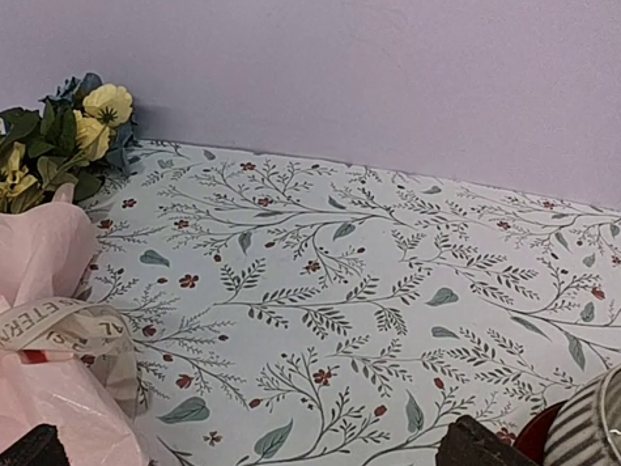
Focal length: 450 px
Moving straight at a fixed speed, which of the cream ribbon located at (67, 325) or the grey-and-white striped cup located at (604, 448) would take the camera fewer seconds to touch? the grey-and-white striped cup
If this shot were printed on clear film and looked at from the back, would the grey-and-white striped cup located at (604, 448) appear on the left or right of the cream ribbon located at (67, 325)? left
To get the grey-and-white striped cup located at (604, 448) closer to the gripper, should someone slide it right or left in the camera image? left
Suppose a fan blew on the cream ribbon located at (67, 325) from the side that faces away from the centre of the picture. Which way would it get pushed, left or right? right
